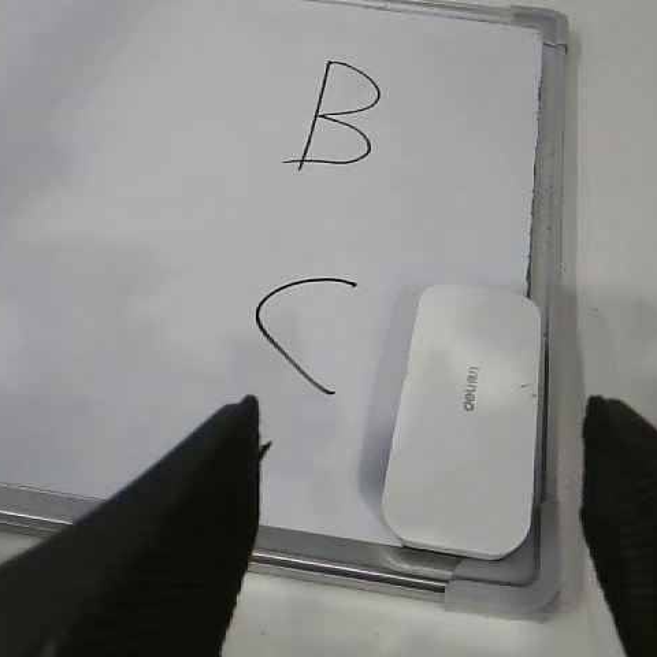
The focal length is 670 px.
To be level with the blackboard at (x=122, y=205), the gripper must still advance 11 inches.
Only counting the approach direction, the eraser is forward of the fingertip plane by 6 inches.
To bring the tool in line with the eraser, nudge it right.
Relative to the end effector, the blackboard falls on the left.
